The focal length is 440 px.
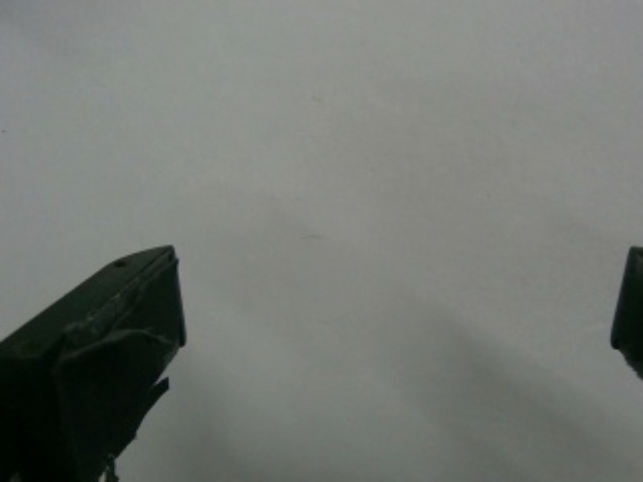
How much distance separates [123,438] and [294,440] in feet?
0.248

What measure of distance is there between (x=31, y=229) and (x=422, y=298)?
15.8cm

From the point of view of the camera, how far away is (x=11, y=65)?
0.228m

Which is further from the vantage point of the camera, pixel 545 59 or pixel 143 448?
pixel 545 59

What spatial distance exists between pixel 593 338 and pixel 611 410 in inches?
0.83

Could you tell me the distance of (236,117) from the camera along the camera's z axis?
0.623 feet

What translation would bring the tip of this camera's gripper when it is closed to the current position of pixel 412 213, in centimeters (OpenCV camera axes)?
(1.6, -1.6, 4.6)

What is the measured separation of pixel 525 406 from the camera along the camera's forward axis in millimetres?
126

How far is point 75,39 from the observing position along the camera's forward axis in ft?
0.748

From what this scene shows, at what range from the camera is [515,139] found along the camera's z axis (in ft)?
0.529

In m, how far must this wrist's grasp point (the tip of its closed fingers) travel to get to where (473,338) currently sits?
0.047

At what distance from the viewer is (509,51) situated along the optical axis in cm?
17.8

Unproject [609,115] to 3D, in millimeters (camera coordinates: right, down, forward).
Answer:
(110, -48, 158)

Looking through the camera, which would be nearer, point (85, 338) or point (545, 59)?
point (85, 338)

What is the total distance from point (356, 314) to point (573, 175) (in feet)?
0.305

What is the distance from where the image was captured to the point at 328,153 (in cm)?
17.4

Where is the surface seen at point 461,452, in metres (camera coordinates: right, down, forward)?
(0.041, 0.062, 0.125)

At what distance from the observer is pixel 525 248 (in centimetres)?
14.5

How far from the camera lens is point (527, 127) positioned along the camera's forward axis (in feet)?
0.533

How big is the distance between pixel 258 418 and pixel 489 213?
0.104 m

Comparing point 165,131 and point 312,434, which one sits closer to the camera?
point 312,434

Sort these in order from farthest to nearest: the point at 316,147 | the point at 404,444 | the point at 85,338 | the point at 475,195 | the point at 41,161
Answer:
the point at 41,161 > the point at 316,147 > the point at 475,195 > the point at 404,444 > the point at 85,338

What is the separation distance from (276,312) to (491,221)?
8.2 centimetres

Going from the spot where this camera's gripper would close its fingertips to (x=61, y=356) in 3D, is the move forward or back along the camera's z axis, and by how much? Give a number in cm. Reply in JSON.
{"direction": "back", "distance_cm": 5.3}

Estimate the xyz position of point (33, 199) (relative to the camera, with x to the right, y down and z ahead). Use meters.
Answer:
(-0.120, -0.017, 0.191)

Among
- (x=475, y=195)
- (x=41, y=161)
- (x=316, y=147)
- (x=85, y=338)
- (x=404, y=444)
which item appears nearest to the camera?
(x=85, y=338)

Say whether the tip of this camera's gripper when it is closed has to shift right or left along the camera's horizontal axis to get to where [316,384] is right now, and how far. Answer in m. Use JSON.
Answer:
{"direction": "left", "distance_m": 0.019}
